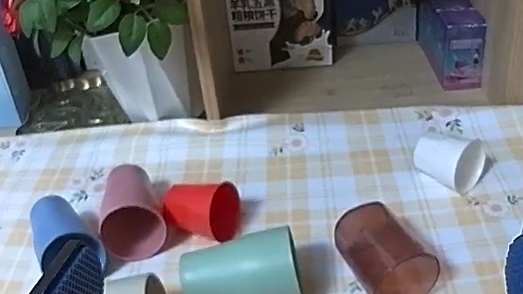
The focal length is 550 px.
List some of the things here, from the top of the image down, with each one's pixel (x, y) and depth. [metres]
- white cup: [458, 164]; 0.590 m
- red cup: [211, 211]; 0.553 m
- blue cup: [53, 221]; 0.510 m
- pink cup: [133, 226]; 0.572 m

